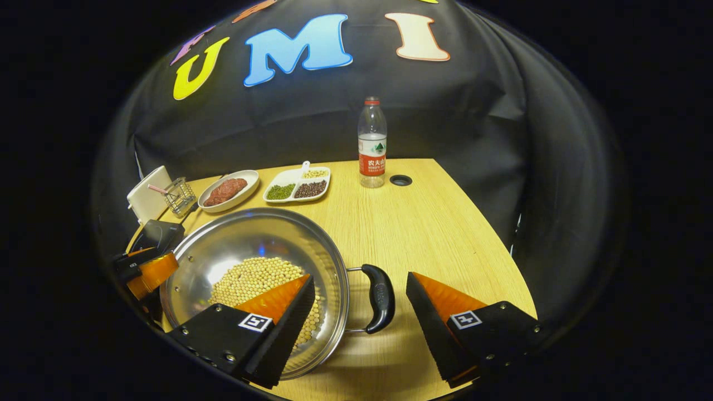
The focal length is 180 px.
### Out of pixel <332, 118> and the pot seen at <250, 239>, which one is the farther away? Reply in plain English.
Pixel <332, 118>, by depth.

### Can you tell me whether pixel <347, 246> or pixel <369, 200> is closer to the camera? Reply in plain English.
Should be pixel <347, 246>.

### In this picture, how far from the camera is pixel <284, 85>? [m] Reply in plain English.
0.392 m or so.

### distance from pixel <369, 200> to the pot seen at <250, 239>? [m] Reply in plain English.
I'd say 0.240 m.

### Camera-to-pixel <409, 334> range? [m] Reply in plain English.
Maybe 0.140 m.

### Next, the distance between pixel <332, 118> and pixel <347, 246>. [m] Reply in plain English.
0.421 m or so.

